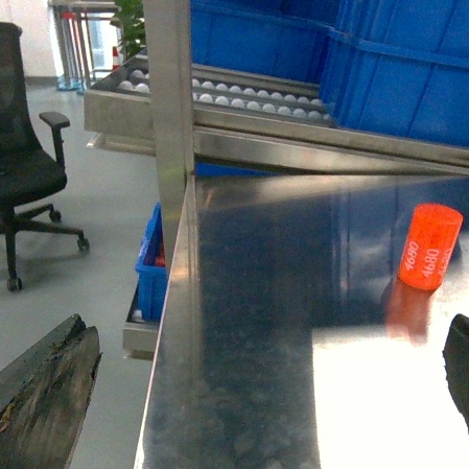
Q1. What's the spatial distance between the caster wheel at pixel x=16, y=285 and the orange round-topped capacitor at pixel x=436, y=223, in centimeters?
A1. Roughly 170.1 centimeters in a straight line.

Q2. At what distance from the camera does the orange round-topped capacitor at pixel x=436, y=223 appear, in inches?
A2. Somewhere near 16.4 inches.

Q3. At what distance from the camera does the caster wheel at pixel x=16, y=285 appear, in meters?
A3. Its depth is about 1.712 meters.

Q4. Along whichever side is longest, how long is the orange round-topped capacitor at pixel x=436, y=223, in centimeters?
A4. It's 9.3 centimeters long.

